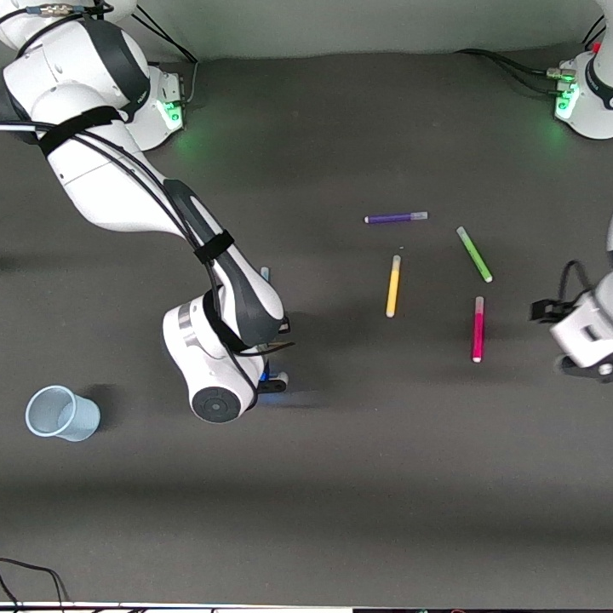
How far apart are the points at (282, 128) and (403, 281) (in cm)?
46.3
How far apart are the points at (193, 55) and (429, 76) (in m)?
0.572
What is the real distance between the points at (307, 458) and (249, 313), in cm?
38.4
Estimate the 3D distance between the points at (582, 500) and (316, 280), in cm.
64.1
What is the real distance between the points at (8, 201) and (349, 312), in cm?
80.9
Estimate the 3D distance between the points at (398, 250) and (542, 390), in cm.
39.5
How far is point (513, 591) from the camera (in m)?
0.924
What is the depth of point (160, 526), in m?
0.984
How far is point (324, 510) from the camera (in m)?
0.984
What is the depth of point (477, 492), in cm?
98.4
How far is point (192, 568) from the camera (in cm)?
96.0
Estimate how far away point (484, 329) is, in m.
1.080
